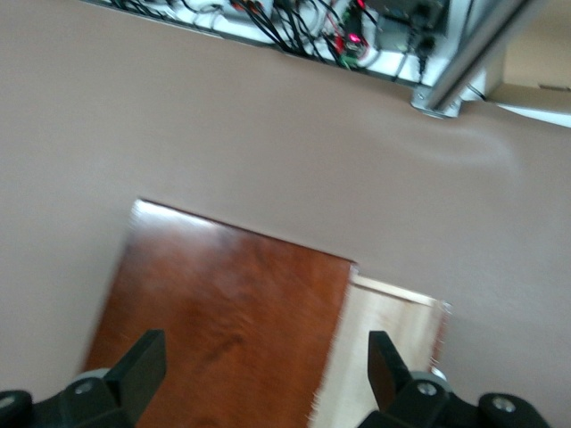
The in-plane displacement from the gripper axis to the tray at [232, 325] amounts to 5 cm left and 7 cm down.
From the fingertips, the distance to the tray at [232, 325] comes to 22 cm.
